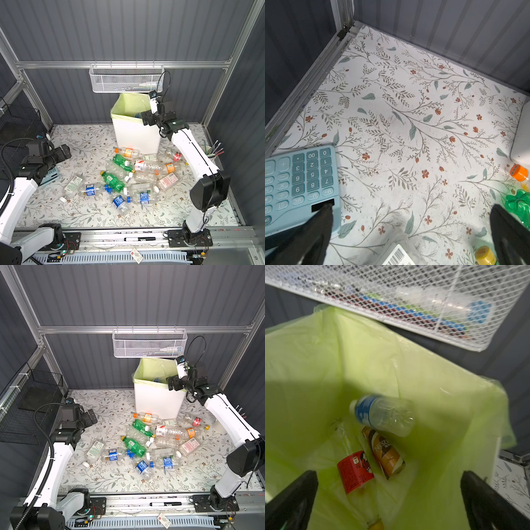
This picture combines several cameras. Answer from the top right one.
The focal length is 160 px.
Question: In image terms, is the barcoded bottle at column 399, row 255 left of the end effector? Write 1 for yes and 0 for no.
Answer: 1

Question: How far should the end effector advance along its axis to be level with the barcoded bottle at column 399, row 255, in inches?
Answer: 2.7 in

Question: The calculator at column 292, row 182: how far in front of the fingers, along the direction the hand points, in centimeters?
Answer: 13.2 cm

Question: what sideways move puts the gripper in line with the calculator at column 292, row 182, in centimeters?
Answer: 19.1 cm to the left

